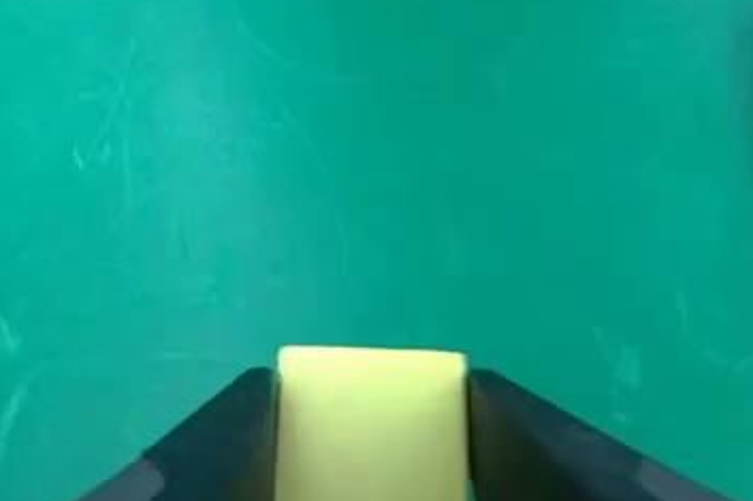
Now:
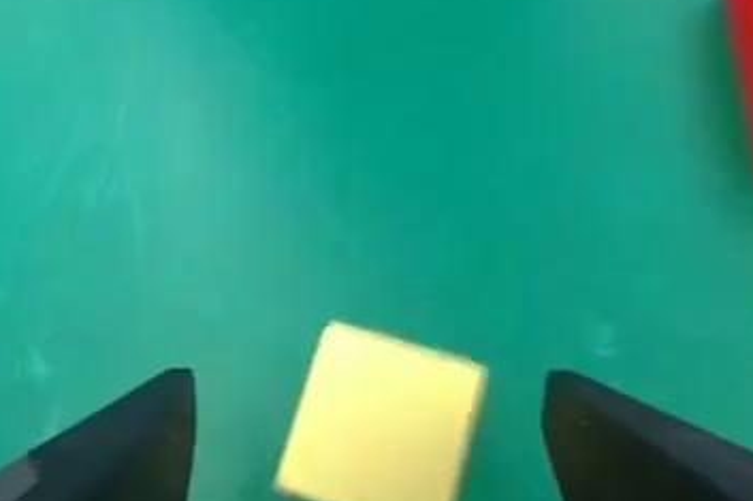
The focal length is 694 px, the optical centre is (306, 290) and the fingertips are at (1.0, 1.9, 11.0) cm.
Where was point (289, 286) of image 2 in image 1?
[282, 274]
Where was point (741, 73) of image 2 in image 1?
out of view
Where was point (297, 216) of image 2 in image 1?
[299, 199]
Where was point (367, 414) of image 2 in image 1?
[359, 426]
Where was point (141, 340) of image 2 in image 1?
[119, 319]
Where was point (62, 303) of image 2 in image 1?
[39, 274]
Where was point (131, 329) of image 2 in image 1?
[108, 307]
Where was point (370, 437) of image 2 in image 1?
[361, 453]
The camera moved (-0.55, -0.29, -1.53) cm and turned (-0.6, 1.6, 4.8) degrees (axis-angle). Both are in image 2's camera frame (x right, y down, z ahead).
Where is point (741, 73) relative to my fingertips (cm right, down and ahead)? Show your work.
In image 1: out of view, so can't triangulate
Depth by eye ~ 18.0 cm
Right of the camera = (x - centre x) * depth / focal length = (741 - 306) * 18.0 / 694 = 11.3 cm
Down from the camera = (y - centre y) * depth / focal length = (73 - 290) * 18.0 / 694 = -5.6 cm
From the fingertips = (right, down, depth) - fingertips = (11.3, -5.6, 18.0) - (1.0, 1.9, 11.0) = (10.3, -7.5, 7.0) cm
Would closing now pinch that exact spot? no
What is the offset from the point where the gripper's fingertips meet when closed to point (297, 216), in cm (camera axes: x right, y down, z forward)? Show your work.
In image 1: (299, 199)
Lens distortion: small
Without the rotation = (299, 199) rotated by (0.6, -1.6, -4.8) degrees = (272, 193)
Shift in x = 272 - 297 = -25 px
Pixels from centre = 272 - 306 = -34 px
Depth = (focal length * move right - pixels from centre * move ahead) / shift = (694 * (-0.55) - (-34) * (-1.53)) / (-25) = (-381.7 - 52.02) / (-25) = -433.72 / (-25) = 17.3 cm
Right of the camera = (x - centre x) * depth / focal length = (297 - 306) * 17.3 / 694 = -0.2 cm
Down from the camera = (y - centre y) * depth / focal length = (216 - 290) * 17.3 / 694 = -1.8 cm
From the fingertips = (right, down, depth) - fingertips = (-0.2, -1.8, 17.3) - (1.0, 1.9, 11.0) = (-1.2, -3.7, 6.3) cm
Would closing now pinch that exact spot? no
